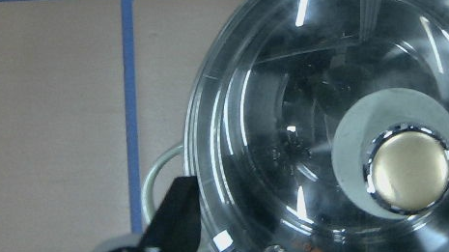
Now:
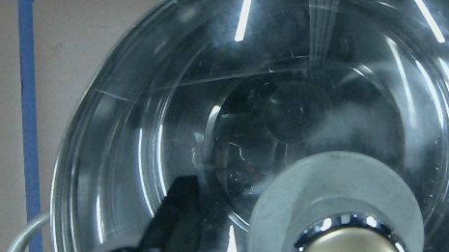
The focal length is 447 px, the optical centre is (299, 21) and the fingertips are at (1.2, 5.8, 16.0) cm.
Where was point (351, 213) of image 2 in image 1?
[408, 123]
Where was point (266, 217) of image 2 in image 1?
[345, 135]
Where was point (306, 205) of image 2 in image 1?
[374, 124]
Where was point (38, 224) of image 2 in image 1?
[165, 160]
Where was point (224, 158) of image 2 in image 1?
[290, 123]
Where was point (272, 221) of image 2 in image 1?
[350, 138]
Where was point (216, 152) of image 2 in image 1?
[285, 117]
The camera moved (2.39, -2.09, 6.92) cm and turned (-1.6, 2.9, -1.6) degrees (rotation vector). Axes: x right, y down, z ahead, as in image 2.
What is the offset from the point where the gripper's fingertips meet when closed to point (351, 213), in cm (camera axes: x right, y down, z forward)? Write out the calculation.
Same point in image 1: (408, 123)
Lens distortion: small
Corrected for the turn = (408, 123) rotated by (1.6, -2.9, 1.6) degrees = (381, 112)
Shift in y = 112 - 213 = -101 px
Pixels from centre = 112 - 21 = 91 px
Depth = (focal length * move down - pixels from centre * move ahead) / shift = (447 * (-2.09) - 91 * 6.92) / (-101) = (-934.23 - 629.72) / (-101) = -1563.95 / (-101) = 15.5 cm
Right of the camera = (x - centre x) * depth / focal length = (351 - 299) * 15.5 / 447 = 1.8 cm
Down from the camera = (y - centre y) * depth / focal length = (213 - 21) * 15.5 / 447 = 6.7 cm
From the fingertips = (right, down, depth) - fingertips = (1.8, 6.7, 15.5) - (1.2, 5.8, 16.0) = (0.6, 0.9, -0.5) cm
If I closed now, would that point be between the fingertips? yes
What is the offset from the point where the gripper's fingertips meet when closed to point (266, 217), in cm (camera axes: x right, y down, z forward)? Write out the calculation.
Same point in image 1: (345, 135)
Lens distortion: small
Corrected for the turn = (345, 135) rotated by (1.6, -2.9, 1.6) degrees = (319, 122)
Shift in y = 122 - 217 = -95 px
Pixels from centre = 122 - 21 = 101 px
Depth = (focal length * move down - pixels from centre * move ahead) / shift = (447 * (-2.09) - 101 * 6.92) / (-95) = (-934.23 - 698.92) / (-95) = -1633.15 / (-95) = 17.2 cm
Right of the camera = (x - centre x) * depth / focal length = (266 - 299) * 17.2 / 447 = -1.3 cm
Down from the camera = (y - centre y) * depth / focal length = (217 - 21) * 17.2 / 447 = 7.5 cm
From the fingertips = (right, down, depth) - fingertips = (-1.3, 7.5, 17.2) - (1.2, 5.8, 16.0) = (-2.5, 1.7, 1.2) cm
If I closed now, would that point be between the fingertips? no
